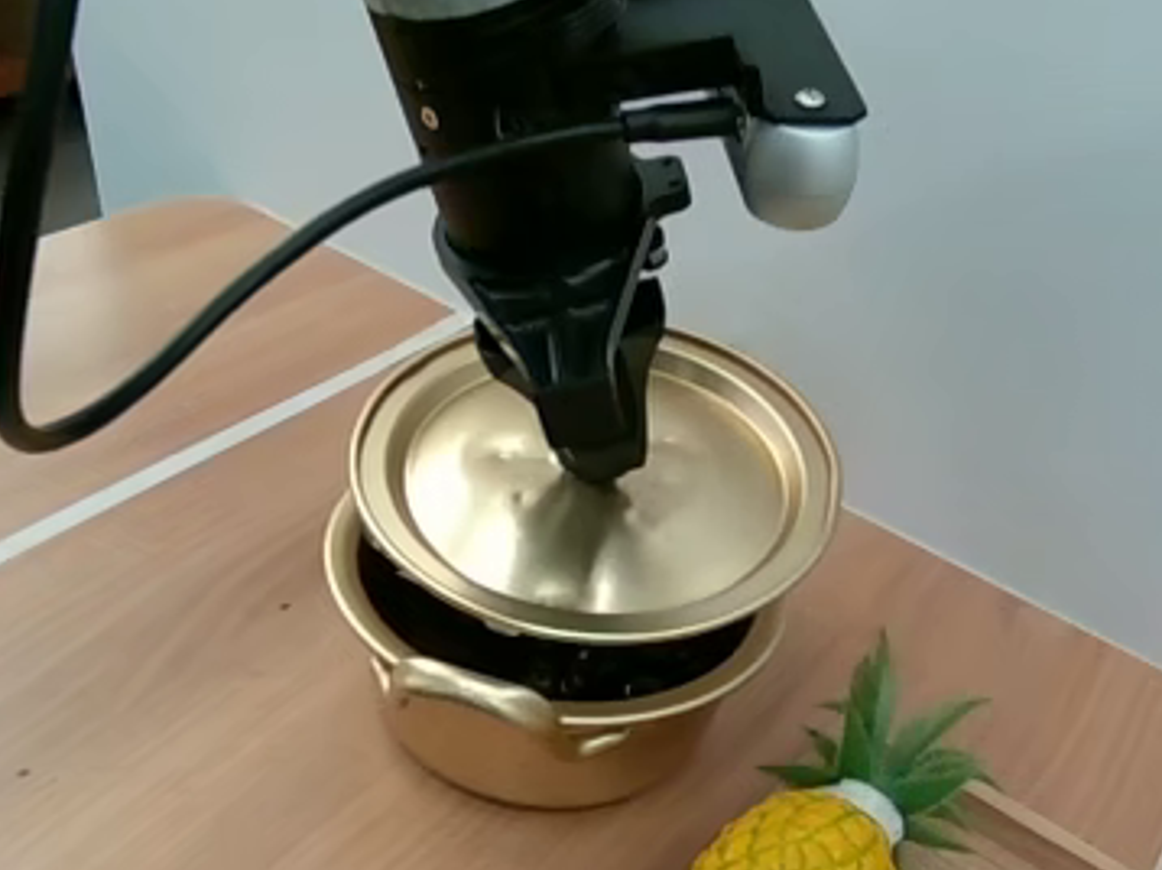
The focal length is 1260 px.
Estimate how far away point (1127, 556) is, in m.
0.548
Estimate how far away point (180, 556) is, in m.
0.527
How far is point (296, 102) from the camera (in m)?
0.705
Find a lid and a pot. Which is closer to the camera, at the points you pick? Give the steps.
Lid: at (663, 553), depth: about 42.0 cm
Pot: at (430, 693), depth: about 36.8 cm
Comparison: 36.8 < 42.0
Closer: pot
